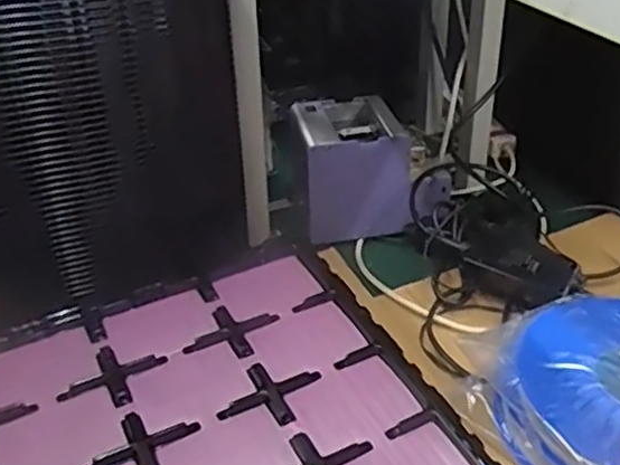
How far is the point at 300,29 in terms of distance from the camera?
1.36 m

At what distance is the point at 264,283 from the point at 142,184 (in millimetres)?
188

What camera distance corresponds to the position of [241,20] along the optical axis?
70.0 centimetres

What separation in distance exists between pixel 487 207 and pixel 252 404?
450 millimetres

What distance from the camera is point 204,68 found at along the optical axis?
2.353 ft

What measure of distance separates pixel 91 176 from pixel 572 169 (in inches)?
35.35

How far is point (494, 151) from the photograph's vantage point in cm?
105.7

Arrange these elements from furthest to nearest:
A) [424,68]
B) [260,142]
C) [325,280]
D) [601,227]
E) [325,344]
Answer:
[424,68]
[601,227]
[260,142]
[325,280]
[325,344]

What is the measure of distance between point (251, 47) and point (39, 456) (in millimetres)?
413

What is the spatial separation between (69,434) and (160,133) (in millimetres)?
314

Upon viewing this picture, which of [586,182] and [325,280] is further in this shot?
[586,182]

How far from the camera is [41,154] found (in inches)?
28.95

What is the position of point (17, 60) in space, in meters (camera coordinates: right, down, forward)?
(-0.254, -0.150, 0.642)

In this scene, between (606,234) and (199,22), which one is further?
(606,234)

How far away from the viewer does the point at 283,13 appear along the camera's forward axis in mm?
1324

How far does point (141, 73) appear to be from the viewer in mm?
700

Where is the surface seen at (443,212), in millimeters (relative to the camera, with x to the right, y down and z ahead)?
(158, -24, 854)

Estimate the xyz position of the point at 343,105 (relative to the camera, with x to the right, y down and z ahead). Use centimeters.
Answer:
(4.3, -16.6, 94.0)

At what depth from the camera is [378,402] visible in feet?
1.93

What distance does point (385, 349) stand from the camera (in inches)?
25.03

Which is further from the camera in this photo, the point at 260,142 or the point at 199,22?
the point at 260,142

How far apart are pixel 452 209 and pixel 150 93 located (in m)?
0.37

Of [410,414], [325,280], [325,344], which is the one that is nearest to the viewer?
[410,414]
